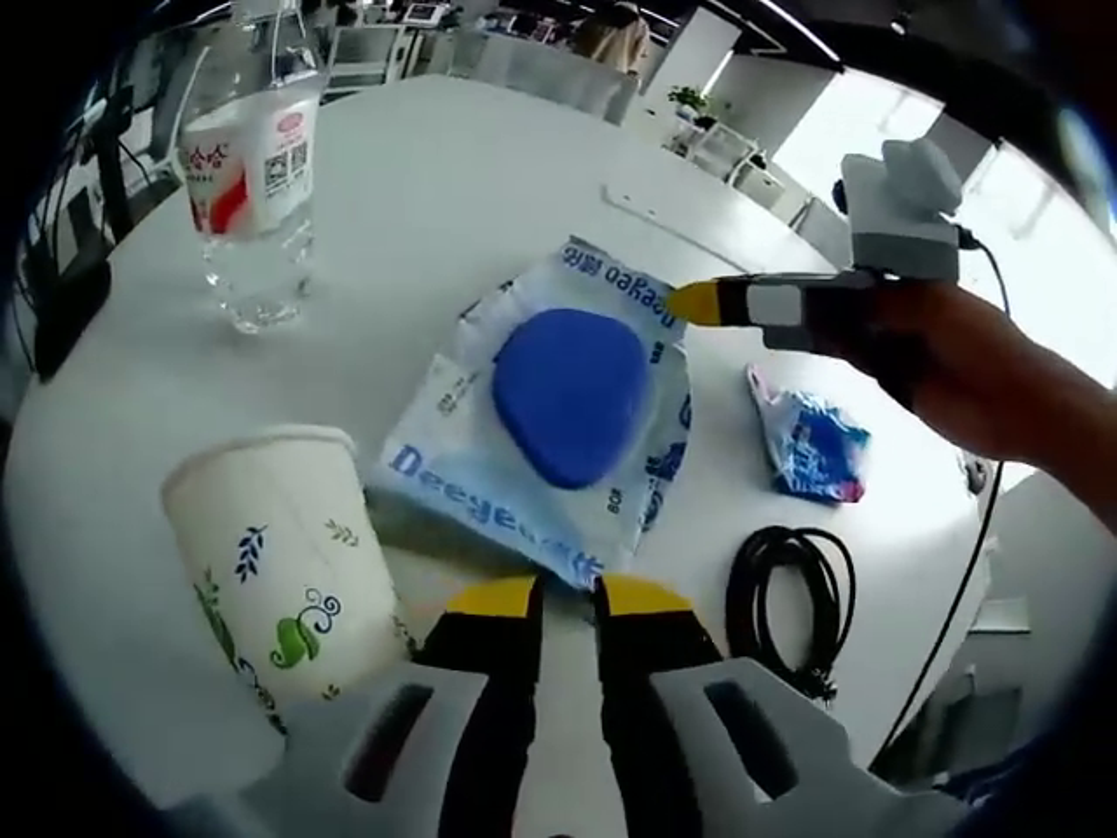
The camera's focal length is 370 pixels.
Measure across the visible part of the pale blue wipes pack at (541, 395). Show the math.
True size ≈ 12.4 cm
Endpoints: (446, 349), (680, 462)
Size in pixels = √((680 − 446)² + (462 − 349)²) = 260 px
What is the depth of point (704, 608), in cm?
15.0
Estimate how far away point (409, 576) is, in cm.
11.4
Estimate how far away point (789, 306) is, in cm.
14.9
